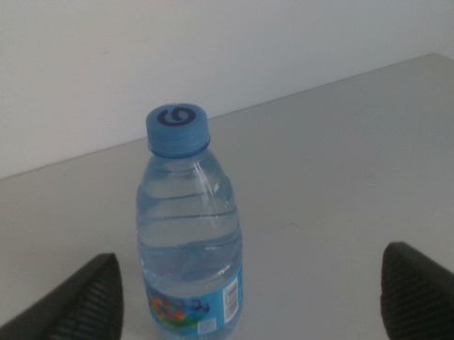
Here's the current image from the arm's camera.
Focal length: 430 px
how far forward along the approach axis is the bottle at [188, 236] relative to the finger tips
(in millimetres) Approximately 98 millimetres.
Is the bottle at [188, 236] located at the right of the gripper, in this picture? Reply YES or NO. NO
